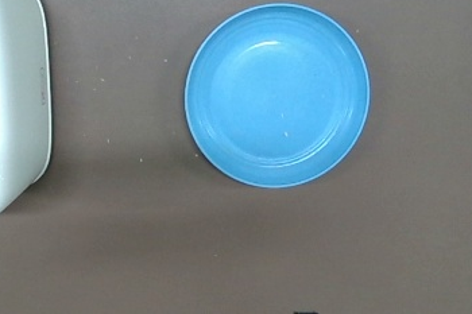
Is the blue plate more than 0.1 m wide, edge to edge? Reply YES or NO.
YES

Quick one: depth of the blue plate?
0.572 m

